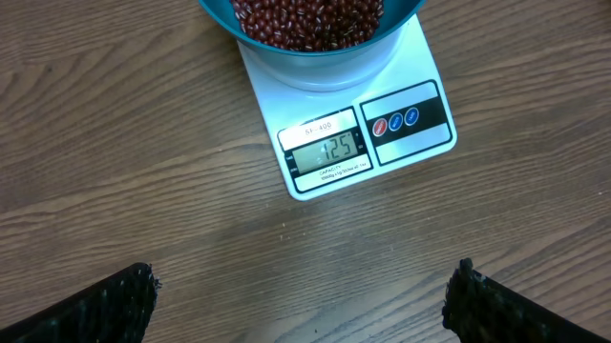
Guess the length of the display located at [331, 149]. 5.2 cm
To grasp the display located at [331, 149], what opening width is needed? 2.1 cm
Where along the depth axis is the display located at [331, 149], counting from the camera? 26.1 cm
